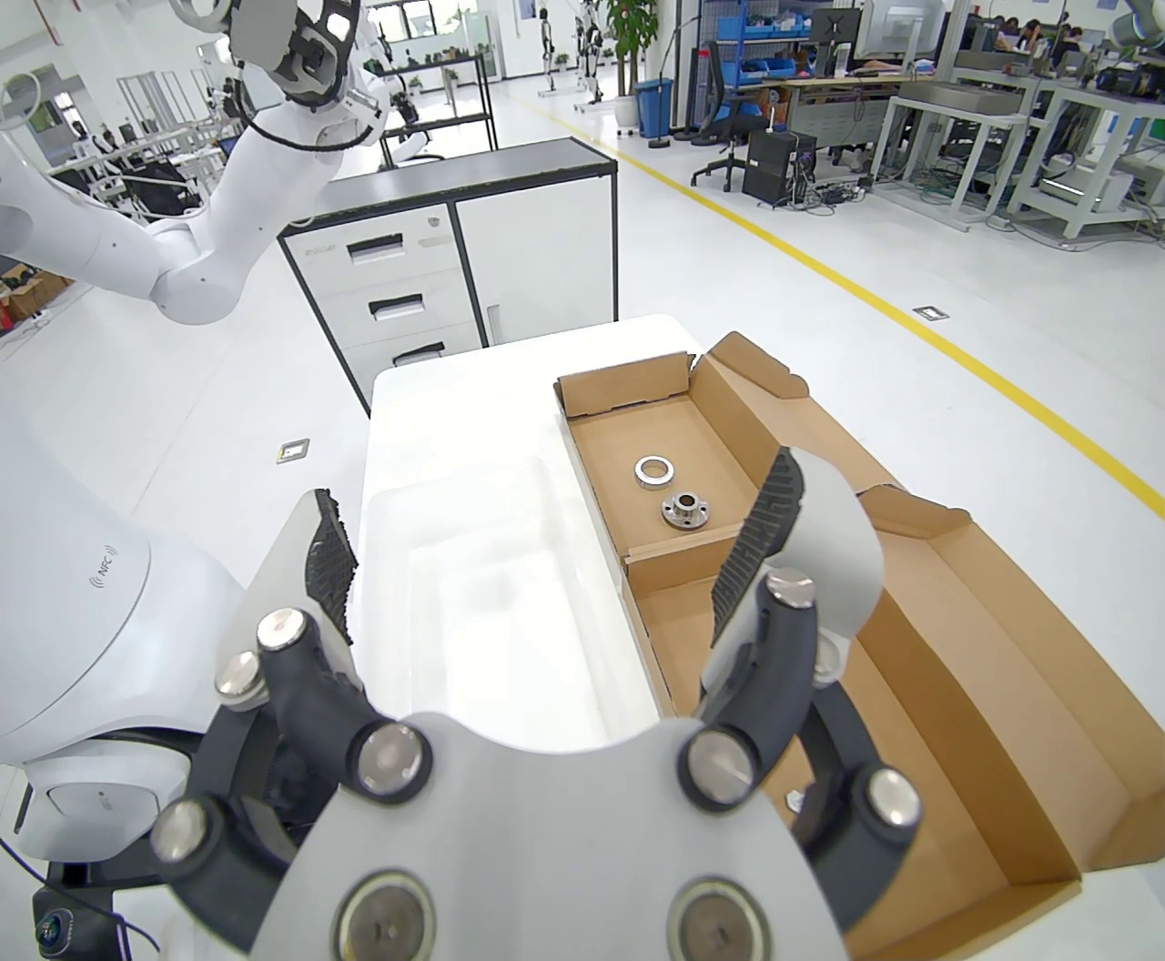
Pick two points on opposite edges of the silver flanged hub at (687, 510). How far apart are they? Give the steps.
Real span ≈ 5.6 cm
Edges: (662, 510), (708, 510)
Apparent span = 708 - 662 = 46 px
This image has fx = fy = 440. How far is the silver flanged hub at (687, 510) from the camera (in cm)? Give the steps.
Distance from the camera = focal length × real span / apparent span = 440 × 5.6 / 46 = 53.6 cm
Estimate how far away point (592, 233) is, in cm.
102.2
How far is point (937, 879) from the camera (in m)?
0.278
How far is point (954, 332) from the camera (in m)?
1.871
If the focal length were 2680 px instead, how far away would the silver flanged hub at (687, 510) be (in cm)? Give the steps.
Distance from the camera = focal length × real span / apparent span = 2680 × 5.6 / 46 = 326.3 cm
